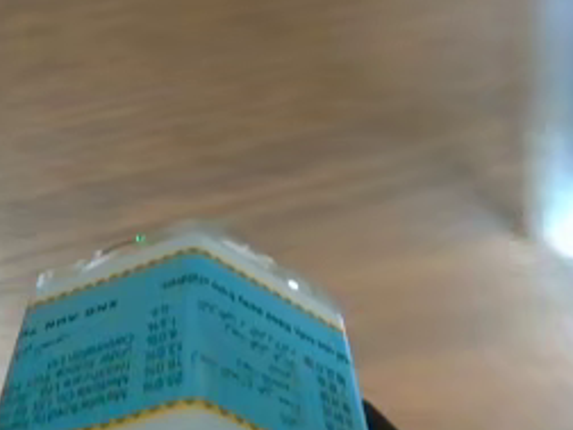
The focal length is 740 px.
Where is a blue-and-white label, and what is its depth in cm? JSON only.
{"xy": [169, 337], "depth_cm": 7.7}
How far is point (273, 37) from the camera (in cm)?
21.5
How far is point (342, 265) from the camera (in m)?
0.251
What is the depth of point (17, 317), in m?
0.256
